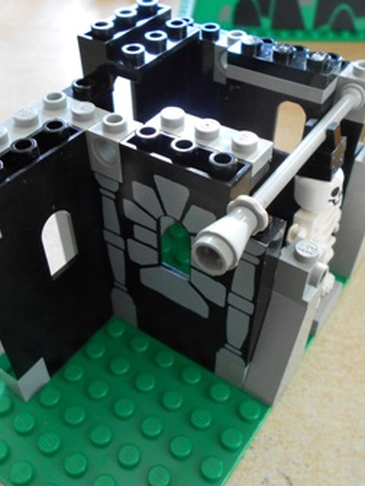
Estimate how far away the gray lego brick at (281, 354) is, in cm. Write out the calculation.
Edges: (294, 301), (262, 401)
Physical size ~ 2.4 cm
Size in pixels = sqrt((294 - 262)**2 + (401 - 301)**2) = 105 px
Focal length ~ 490 px
Depth = focal length * physical size / size in pixels = 490 * 2.4 / 105 = 11.2 cm
